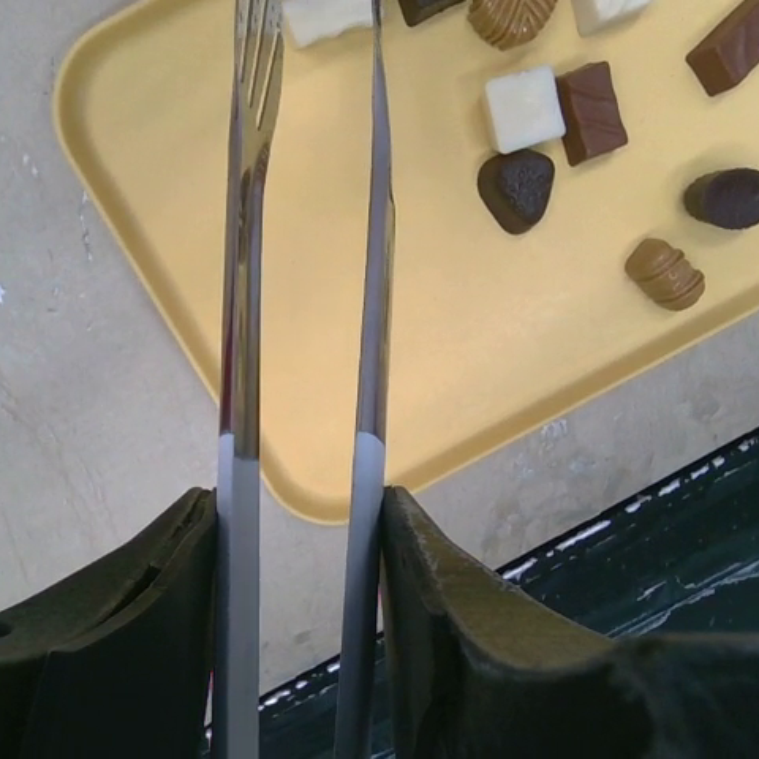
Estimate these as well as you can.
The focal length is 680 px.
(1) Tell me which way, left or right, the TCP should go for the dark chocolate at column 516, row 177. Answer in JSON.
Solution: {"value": "right"}
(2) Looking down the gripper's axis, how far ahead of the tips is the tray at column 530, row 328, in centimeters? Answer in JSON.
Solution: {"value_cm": 13.9}
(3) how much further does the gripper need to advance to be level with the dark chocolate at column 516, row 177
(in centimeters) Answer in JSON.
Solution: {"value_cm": 15.7}
